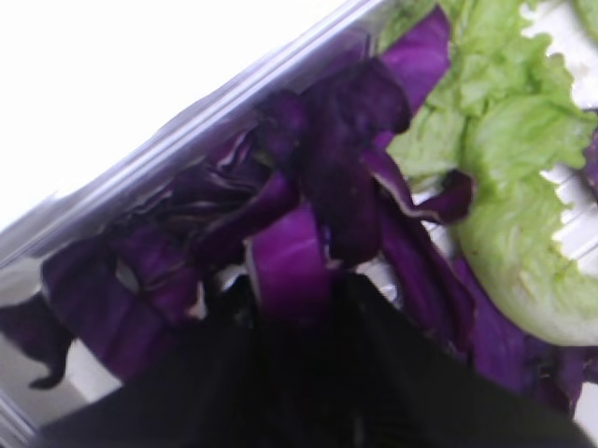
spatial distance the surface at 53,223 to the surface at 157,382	35 mm.
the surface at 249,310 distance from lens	98 mm.
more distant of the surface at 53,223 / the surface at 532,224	The surface at 532,224.
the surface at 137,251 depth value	116 mm.
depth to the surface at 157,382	70 mm.
